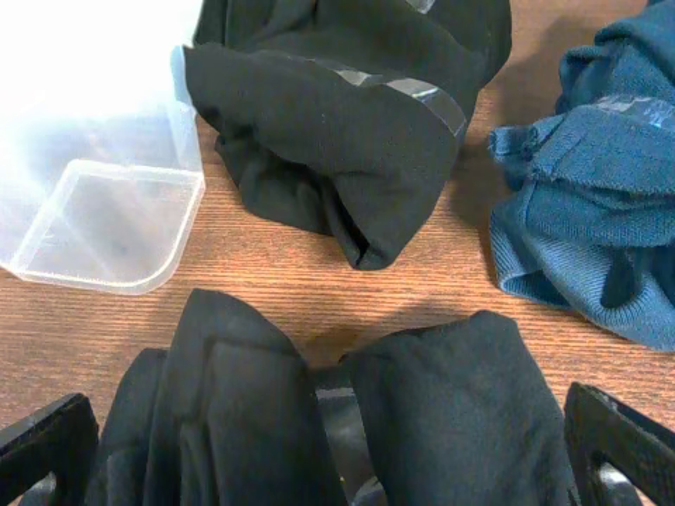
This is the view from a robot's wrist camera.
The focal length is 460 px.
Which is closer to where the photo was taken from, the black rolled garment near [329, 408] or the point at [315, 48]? the black rolled garment near [329, 408]
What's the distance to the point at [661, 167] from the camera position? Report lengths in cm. about 16.4 cm
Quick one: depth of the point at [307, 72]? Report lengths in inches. about 7.4 in
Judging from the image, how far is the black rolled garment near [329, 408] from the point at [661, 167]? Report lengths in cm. about 14.5 cm
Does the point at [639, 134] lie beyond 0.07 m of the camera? yes
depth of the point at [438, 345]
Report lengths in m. about 0.182 m
